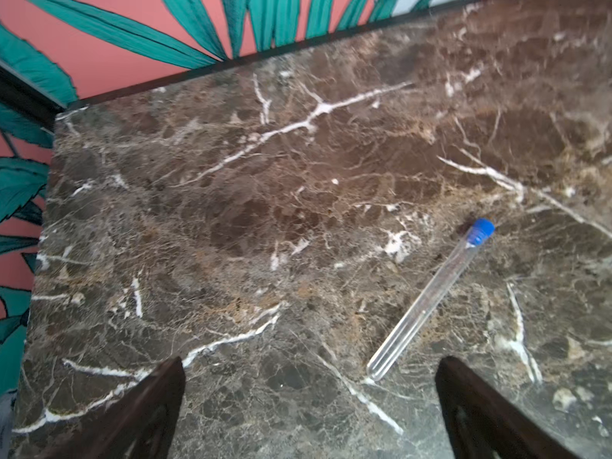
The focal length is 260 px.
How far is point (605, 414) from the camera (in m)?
0.189
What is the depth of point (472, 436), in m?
0.080
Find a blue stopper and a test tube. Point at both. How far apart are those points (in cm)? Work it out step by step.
Blue stopper: pixel (482, 228), depth ≈ 22.1 cm
Test tube: pixel (462, 255), depth ≈ 23.2 cm
Difference across the image ≈ 2.5 cm
Depth difference = 23.2 − 22.1 = 1.1 cm
Total distance = √(difference across the image² + depth difference²) = √(2.5² + 1.1²) = 2.7 cm
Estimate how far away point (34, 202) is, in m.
0.348
